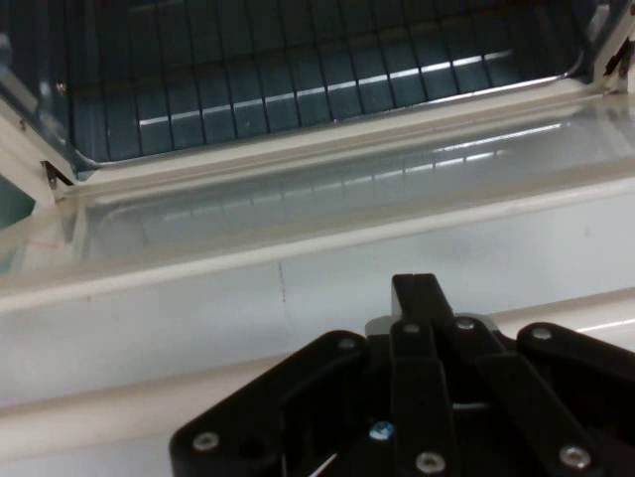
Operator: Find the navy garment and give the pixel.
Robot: The camera can't see the navy garment from here.
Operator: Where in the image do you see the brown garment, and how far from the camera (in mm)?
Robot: I don't see the brown garment anywhere in the frame.
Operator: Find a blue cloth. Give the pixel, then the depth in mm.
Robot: I'd need a view that shows the blue cloth, and this one doesn't.
